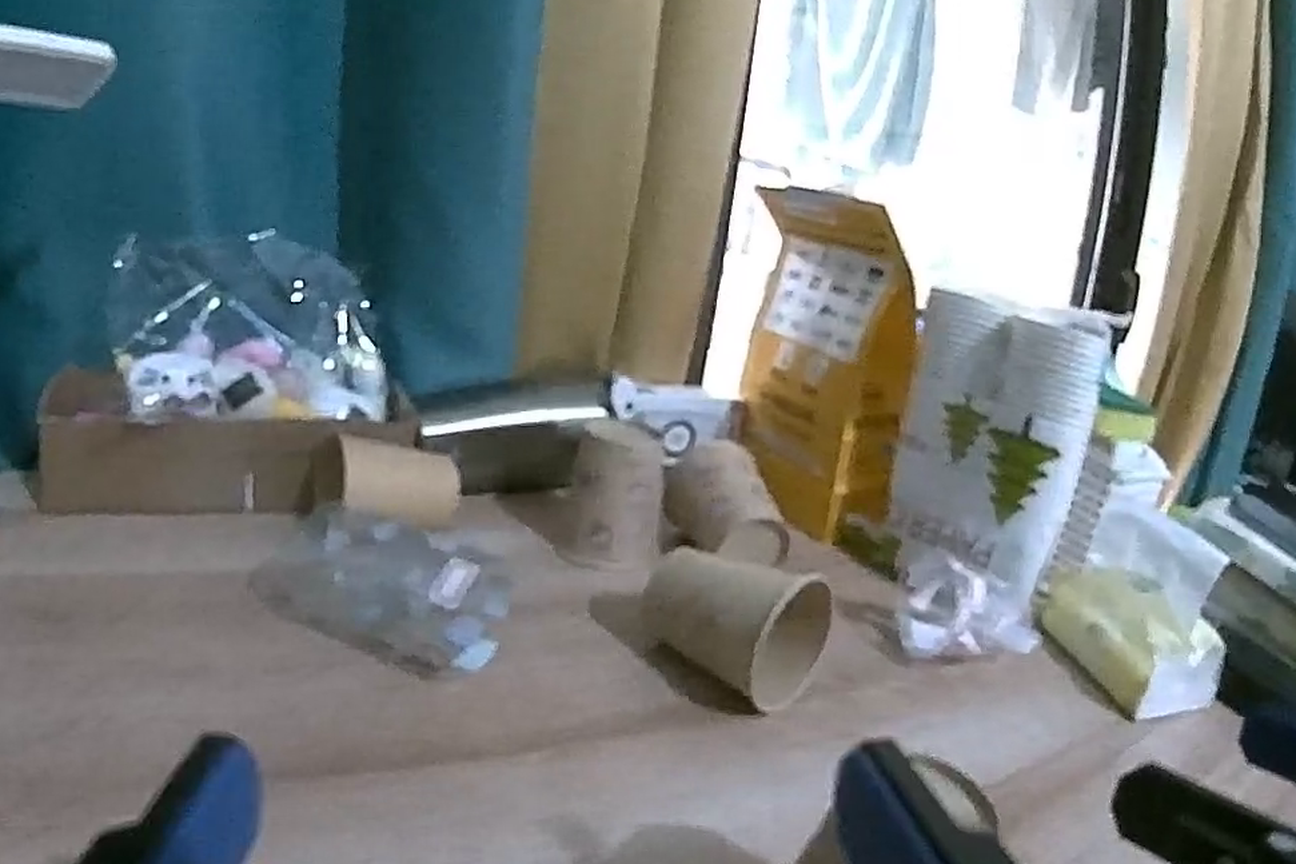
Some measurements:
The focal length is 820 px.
Query: If this image were displayed normally, would the part of the cardboard box @ column 98, row 462 show up on the left or right half?
a) right
b) left
Result: b
Query: If the cardboard box @ column 98, row 462 is the target, which direction of camera turn would worsen the aim, right or left?
a) left
b) right
Result: b
